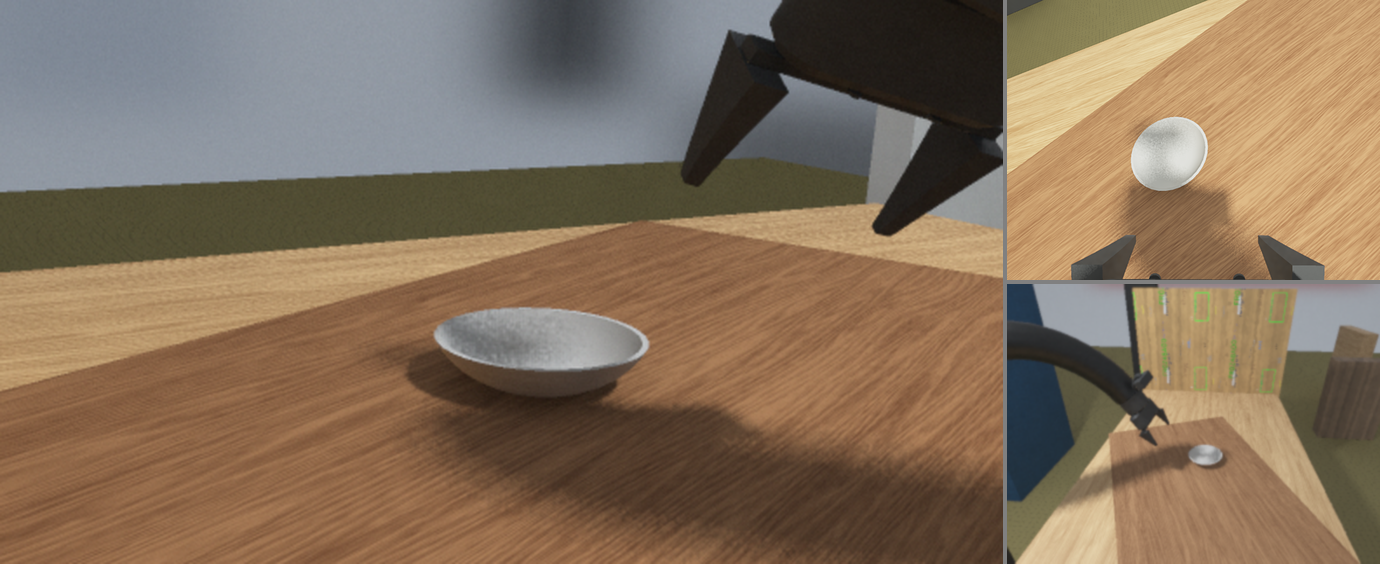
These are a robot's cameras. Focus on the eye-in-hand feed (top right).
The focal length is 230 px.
Question: For this image, determine the depth of the bowl at <1169, 153>. Measure in m. Use a full sentence.
Answer: From where the picture was taken, the bowl at <1169, 153> is about 0.301 m away.

Question: Which is the more faraway one, point <1047, 156> or point <1331, 175>? Use a full sentence.
Answer: Measured from the camera, the farther of point <1047, 156> and point <1331, 175> is point <1047, 156>.

Question: Could you estimate how far point <1315, 240> is from the camera? Measure in m. Use a full sentence.
Answer: The distance from the camera to point <1315, 240> is 0.219 m.

Question: How far away does point <1370, 108> sit from the point where this was shot? Measure in m. Use a full sentence.
Answer: The distance between the lens and point <1370, 108> is 0.266 m.

Question: Guess how far point <1129, 4> is from the lens. Measure in m. Use a full sentence.
Answer: The distance from the camera to point <1129, 4> is 1.790 m.

Question: So how far away from us is point <1343, 138> in this picture? Measure in m. Use a full sentence.
Answer: The camera is separated from point <1343, 138> by 0.258 m.

